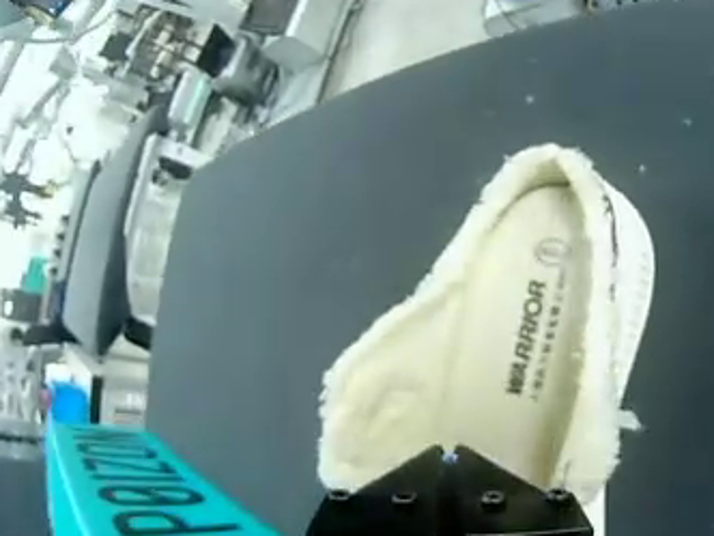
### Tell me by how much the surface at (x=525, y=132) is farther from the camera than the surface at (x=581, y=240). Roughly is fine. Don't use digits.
seven centimetres

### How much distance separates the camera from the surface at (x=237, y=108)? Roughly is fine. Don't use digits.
two hundred forty-two centimetres

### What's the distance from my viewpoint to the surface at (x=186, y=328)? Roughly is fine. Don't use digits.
fifty-three centimetres

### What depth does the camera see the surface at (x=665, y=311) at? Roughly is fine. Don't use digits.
sixteen centimetres

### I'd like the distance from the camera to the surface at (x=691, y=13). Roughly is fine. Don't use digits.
eighteen centimetres

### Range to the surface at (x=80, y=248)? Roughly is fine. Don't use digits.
one hundred seventy-three centimetres

